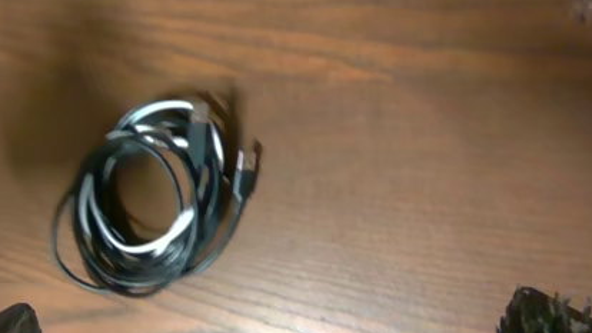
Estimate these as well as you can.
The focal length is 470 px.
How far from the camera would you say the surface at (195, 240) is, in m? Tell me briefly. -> Looks like 0.309 m.
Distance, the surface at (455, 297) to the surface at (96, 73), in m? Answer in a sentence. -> I get 0.311 m.
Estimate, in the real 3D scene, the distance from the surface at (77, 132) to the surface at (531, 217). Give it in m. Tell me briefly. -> ~0.329 m
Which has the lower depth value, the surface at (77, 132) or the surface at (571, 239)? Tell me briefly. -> Looks like the surface at (571, 239).
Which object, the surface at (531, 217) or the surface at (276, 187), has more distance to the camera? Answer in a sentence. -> The surface at (276, 187) is more distant.
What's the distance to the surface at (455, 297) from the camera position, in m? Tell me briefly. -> 0.278 m.
